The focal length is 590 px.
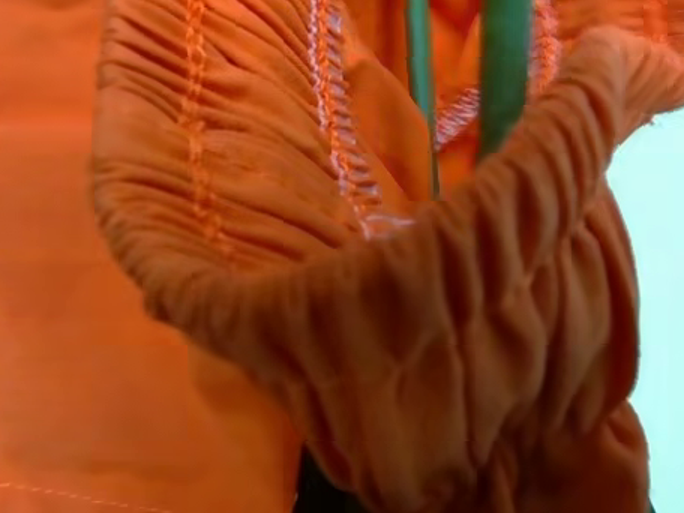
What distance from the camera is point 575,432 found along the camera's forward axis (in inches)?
2.57

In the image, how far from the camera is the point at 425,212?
0.07 m

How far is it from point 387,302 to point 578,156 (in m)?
0.03

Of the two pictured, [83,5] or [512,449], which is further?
[83,5]

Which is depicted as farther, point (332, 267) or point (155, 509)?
point (155, 509)

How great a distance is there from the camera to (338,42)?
0.10 metres

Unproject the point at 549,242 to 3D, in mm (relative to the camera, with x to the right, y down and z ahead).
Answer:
(24, -2, 69)

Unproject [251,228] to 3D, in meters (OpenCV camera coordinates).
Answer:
(-0.011, -0.004, 0.076)

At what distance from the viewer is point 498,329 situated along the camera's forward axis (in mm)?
67

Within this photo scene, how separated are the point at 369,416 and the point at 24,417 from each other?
0.278 feet

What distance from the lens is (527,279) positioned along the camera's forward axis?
0.07 metres

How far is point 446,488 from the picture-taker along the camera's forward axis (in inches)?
2.50

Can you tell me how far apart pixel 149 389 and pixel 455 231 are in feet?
0.26

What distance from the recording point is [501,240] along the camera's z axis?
2.61 inches

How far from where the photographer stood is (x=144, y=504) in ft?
0.37

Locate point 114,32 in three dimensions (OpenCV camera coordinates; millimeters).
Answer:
(-30, -30, 78)

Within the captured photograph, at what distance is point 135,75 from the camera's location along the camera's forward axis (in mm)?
77

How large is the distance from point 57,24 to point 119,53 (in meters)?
0.08

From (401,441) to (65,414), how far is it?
0.269 ft

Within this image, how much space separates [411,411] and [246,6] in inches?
2.50

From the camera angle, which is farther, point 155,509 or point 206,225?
point 155,509
